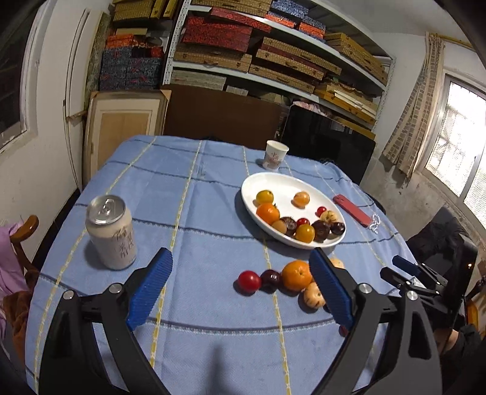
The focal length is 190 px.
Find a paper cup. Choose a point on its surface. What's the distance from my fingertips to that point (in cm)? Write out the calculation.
Where the fingertips would meet: pixel (239, 248), depth ≈ 13.1 cm
Paper cup: pixel (275, 151), depth ≈ 54.3 cm
Ahead = object depth - fingertip depth = 54.3 - 13.1 = 41.2 cm
Right of the fingertips ≈ 10.8 cm
Down from the fingertips ≈ -18.2 cm
Total distance = √(ahead² + right² + down²) = √(41.2² + 10.8² + (-18.2)²) = 46.3 cm
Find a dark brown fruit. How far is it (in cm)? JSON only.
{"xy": [321, 228], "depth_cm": 33.9}
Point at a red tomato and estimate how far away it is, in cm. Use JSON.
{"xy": [248, 280], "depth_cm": 23.4}
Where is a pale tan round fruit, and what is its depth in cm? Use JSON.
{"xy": [313, 297], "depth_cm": 22.8}
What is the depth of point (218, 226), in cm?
33.5
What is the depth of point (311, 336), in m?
0.20
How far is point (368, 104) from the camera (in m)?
1.27
